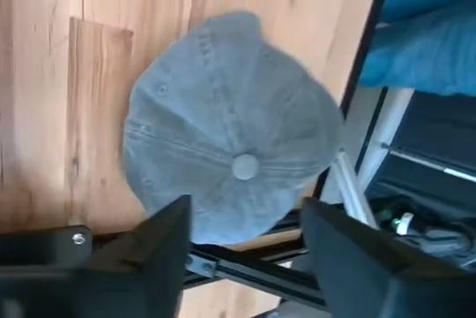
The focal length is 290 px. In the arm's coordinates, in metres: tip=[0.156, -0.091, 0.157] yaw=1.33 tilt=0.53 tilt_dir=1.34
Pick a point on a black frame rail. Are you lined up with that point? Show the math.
Black frame rail: at (48, 243)
Going straight down, the gripper lands at: (154, 136)
Gap right in the image ≈ -0.085 m
Gap up in the image ≈ -0.081 m
Image right, in the arm's axes = (cos(yaw), sin(yaw)) = (cos(1.33), sin(1.33)) = (0.238, 0.971)
Image up, in the arm's axes = (-sin(yaw), cos(yaw)) = (-0.971, 0.238)
Move = gap right × image right + gap up × image up = -0.085 × (0.238, 0.971) + (-0.081) × (-0.971, 0.238) = (0.058, -0.102) m
Target = tip + move = (0.156, -0.091) + (0.058, -0.102) = (0.214, -0.193) m
Distance to move = √(0.058² + (-0.102)²) = 0.117 m
Lined up (within 0.02 m)? 0.117 ≥ 0.02, so no
